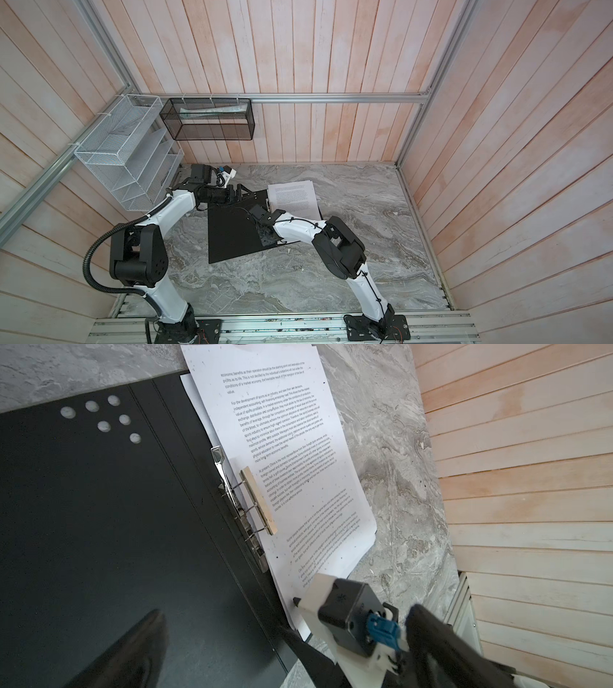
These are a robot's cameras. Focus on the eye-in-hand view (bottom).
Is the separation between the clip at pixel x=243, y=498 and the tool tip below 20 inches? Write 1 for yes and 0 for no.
1

